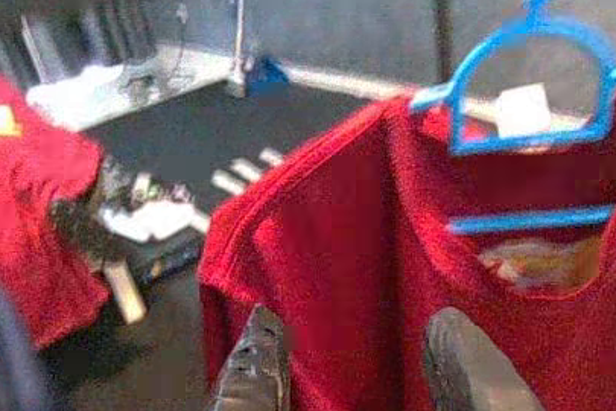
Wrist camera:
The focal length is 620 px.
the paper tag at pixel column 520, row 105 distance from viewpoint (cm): 35.0
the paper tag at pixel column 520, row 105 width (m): 0.029
